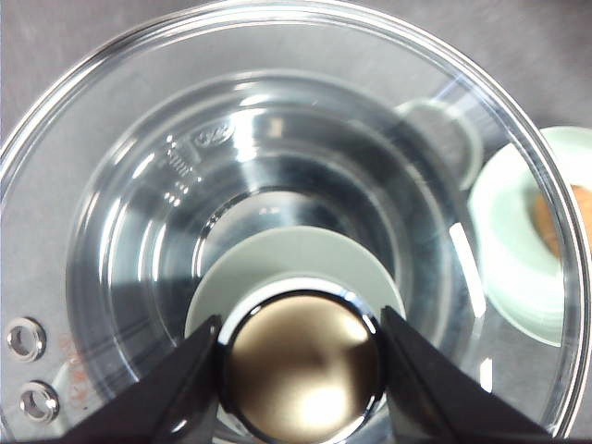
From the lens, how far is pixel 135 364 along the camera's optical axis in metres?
0.251

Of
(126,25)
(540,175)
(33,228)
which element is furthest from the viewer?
(126,25)

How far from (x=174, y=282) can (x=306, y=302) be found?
21.4 cm

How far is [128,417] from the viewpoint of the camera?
0.073m

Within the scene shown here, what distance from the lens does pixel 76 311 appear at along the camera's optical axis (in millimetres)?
216

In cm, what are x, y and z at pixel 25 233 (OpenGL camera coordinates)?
(-25.0, -1.1, -37.3)

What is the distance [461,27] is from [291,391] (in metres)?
0.436

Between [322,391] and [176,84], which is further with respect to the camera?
[176,84]

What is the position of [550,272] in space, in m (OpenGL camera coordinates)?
(0.232, -0.049, -0.404)

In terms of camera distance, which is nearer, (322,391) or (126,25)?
(322,391)

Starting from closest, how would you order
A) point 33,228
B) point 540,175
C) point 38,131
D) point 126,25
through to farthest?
point 38,131 → point 540,175 → point 33,228 → point 126,25

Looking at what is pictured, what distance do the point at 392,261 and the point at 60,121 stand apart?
223 millimetres

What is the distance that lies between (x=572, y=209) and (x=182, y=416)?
164mm

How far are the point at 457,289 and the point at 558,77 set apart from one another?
0.304 m

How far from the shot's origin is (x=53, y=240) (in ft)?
1.227

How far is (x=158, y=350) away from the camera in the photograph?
10.73 inches

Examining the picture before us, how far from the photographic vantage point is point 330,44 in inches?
16.58

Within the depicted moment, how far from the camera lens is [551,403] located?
0.178 meters

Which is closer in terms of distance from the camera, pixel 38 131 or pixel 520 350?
pixel 38 131

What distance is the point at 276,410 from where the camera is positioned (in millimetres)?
104

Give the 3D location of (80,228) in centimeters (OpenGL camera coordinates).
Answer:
(-11.4, -0.4, -21.1)

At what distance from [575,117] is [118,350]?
18.06 inches

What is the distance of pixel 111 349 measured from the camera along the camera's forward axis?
0.238 metres
